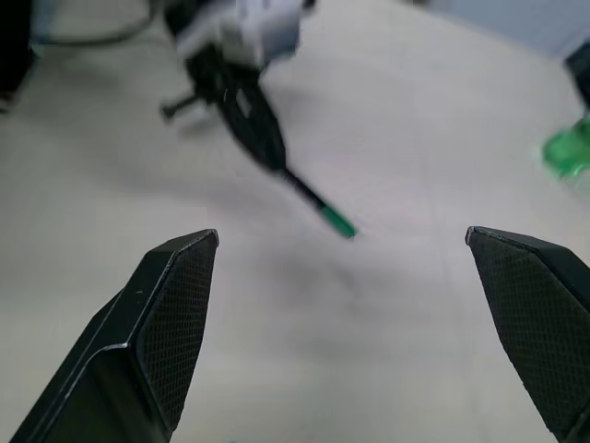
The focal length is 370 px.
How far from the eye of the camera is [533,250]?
75 millimetres

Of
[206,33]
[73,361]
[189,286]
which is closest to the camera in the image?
[73,361]

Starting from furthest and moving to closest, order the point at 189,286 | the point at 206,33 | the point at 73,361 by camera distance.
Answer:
the point at 206,33
the point at 189,286
the point at 73,361

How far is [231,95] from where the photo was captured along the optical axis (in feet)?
0.802

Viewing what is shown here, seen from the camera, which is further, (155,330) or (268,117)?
(268,117)

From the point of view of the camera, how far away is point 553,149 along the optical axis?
0.536 metres

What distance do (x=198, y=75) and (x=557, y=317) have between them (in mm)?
250

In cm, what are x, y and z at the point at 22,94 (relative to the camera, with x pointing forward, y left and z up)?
(31.3, 23.3, 11.0)

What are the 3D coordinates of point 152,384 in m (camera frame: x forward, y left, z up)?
(0.062, 0.024, -0.028)

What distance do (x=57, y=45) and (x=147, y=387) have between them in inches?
15.70

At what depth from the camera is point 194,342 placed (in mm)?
82

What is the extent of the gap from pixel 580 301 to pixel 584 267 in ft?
0.038

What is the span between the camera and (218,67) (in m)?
0.242

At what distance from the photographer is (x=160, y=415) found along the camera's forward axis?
6.5cm

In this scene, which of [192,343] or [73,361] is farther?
[192,343]

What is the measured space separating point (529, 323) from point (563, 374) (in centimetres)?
1.2

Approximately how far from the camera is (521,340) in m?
0.078

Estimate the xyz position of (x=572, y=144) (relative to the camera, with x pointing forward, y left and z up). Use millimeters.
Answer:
(518, -407, 110)

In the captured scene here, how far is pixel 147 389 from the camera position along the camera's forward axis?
0.200ft

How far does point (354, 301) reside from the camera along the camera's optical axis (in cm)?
30.3

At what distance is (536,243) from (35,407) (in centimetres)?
9.7

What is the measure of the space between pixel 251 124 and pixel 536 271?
0.206 m

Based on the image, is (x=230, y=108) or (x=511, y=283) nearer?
(x=511, y=283)
